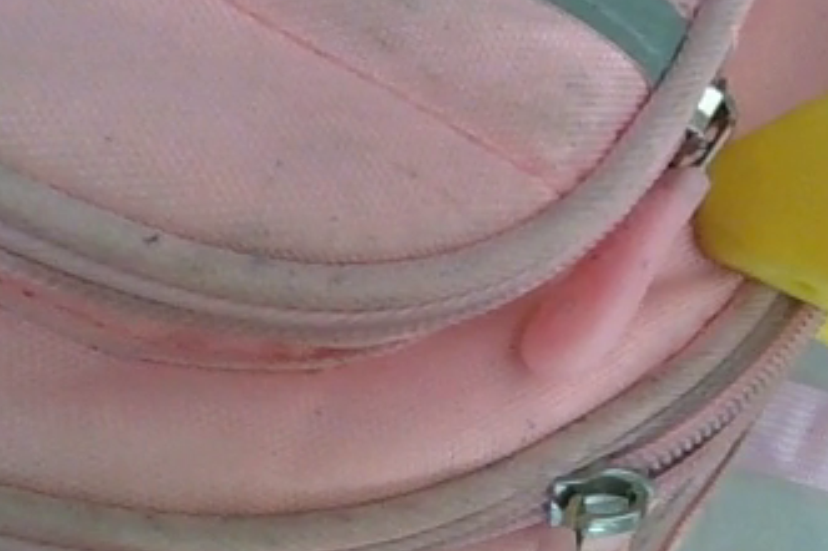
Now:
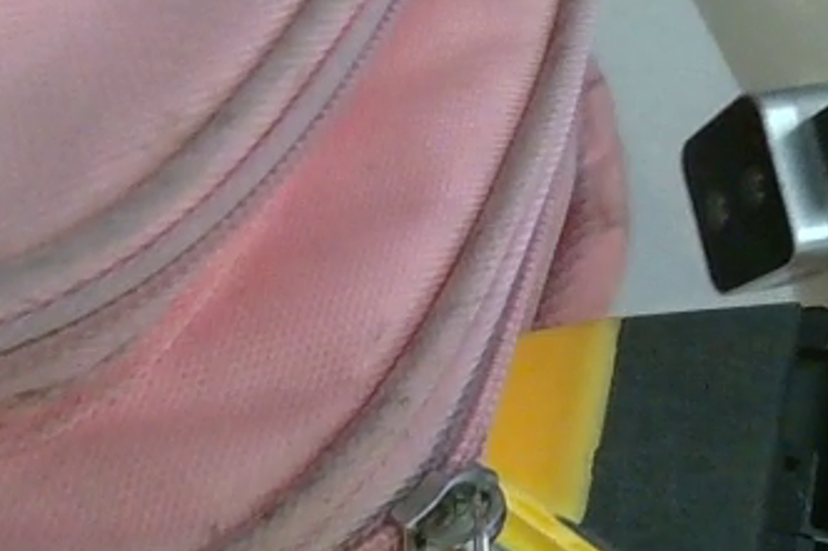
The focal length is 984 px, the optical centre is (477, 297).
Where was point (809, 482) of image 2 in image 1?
out of view
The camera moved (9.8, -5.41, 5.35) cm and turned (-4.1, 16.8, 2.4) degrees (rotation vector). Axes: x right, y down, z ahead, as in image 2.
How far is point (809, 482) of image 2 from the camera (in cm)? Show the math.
In image 1: out of view, so can't triangulate
Depth by eye ≈ 17.1 cm
